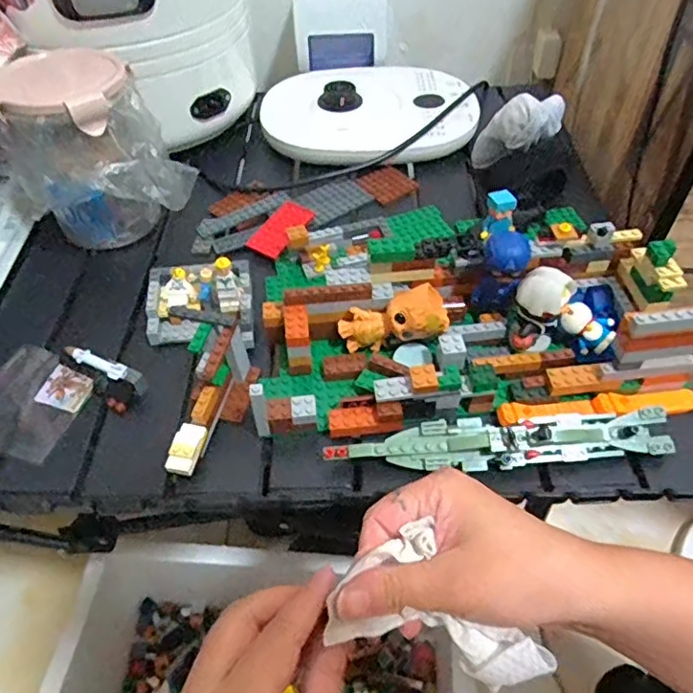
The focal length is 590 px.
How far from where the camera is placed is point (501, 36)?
2.686 ft

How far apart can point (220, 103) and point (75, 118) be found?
19.8 centimetres

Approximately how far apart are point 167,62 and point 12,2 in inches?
4.98

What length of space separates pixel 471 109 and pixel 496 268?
0.994ft

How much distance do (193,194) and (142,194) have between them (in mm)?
97

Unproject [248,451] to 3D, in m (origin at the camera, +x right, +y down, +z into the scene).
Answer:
(-0.067, 0.071, 0.400)

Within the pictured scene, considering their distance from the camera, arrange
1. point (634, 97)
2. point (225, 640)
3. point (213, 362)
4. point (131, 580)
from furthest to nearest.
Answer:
point (131, 580) > point (634, 97) > point (213, 362) > point (225, 640)

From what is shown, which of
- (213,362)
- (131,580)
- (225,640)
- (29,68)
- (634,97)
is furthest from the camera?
(131,580)

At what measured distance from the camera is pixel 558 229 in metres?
0.430

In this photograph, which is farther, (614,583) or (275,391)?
(275,391)

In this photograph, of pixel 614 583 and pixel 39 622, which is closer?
pixel 614 583

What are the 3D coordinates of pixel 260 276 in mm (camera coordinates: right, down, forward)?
(-74, -61, 508)

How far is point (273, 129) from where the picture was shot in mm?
622

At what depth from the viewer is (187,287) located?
18.27 inches

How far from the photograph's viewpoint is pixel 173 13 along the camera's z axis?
1.742 ft

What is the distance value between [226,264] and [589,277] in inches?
10.90

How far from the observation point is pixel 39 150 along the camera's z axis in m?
0.457

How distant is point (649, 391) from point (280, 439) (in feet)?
0.841

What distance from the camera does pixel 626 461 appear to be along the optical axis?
0.377 meters

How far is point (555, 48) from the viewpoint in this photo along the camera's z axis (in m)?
0.806

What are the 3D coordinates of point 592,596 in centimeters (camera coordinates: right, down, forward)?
(11.1, 11.3, 26.7)

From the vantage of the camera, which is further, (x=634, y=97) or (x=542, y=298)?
(x=634, y=97)

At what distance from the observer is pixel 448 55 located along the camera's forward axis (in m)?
0.823
